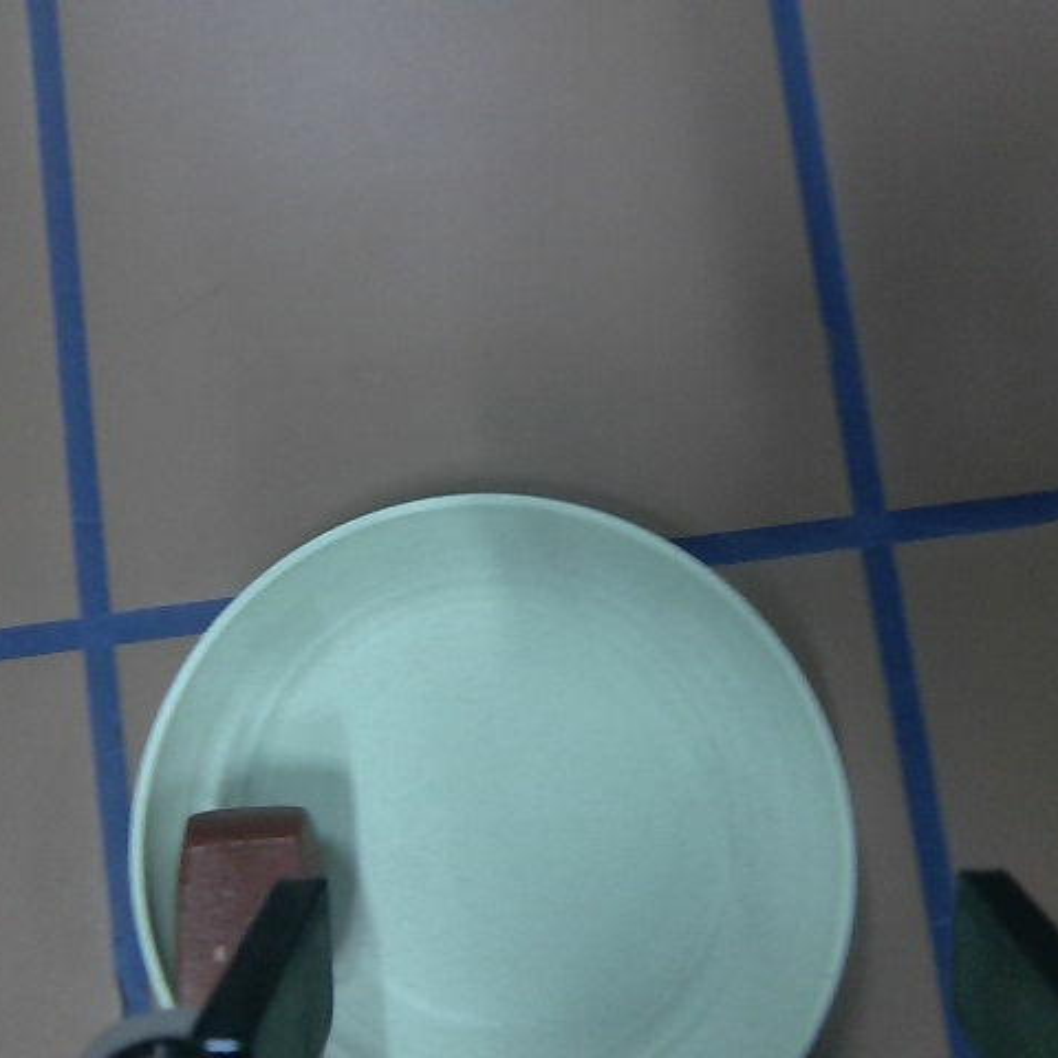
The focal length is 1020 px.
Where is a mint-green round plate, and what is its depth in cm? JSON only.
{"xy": [556, 754], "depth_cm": 30.4}
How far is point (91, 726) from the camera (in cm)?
31.2
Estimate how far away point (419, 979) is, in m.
0.299
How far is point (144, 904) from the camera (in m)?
0.284
